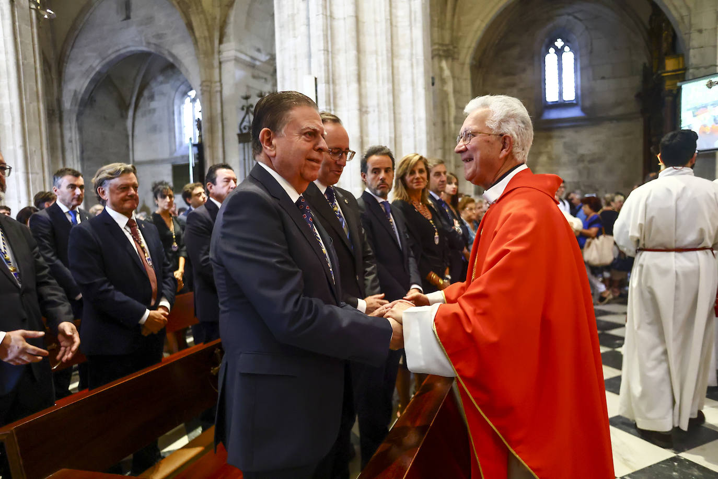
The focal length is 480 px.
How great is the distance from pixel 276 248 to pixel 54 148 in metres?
18.4

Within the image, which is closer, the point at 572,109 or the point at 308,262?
the point at 308,262

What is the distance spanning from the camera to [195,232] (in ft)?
11.9

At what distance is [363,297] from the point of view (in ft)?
8.49

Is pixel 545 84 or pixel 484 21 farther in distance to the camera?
pixel 545 84

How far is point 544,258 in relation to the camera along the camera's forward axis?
5.07ft

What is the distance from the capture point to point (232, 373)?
4.97 ft

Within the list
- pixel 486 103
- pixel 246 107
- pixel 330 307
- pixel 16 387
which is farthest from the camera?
pixel 246 107

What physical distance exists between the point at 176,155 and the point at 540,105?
13234 millimetres

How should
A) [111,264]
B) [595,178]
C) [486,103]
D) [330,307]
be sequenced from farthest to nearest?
[595,178] → [111,264] → [486,103] → [330,307]

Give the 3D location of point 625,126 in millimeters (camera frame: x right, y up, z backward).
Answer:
(8425, 3563, -15281)

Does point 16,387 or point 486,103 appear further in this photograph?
point 16,387

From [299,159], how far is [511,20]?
54.6ft

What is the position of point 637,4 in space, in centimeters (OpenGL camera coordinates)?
(825, 695, -1431)

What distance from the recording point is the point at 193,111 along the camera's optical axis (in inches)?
718

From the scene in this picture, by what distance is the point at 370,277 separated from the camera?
3002 mm

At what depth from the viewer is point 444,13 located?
1266cm

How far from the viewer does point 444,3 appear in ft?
41.3

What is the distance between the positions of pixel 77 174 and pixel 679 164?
197 inches

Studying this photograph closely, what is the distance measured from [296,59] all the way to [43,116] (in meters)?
4.90

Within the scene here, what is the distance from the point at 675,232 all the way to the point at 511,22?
1473cm

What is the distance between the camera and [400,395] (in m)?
3.63

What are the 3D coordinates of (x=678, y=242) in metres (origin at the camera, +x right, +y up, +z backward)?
(2.20, -0.02, -3.33)
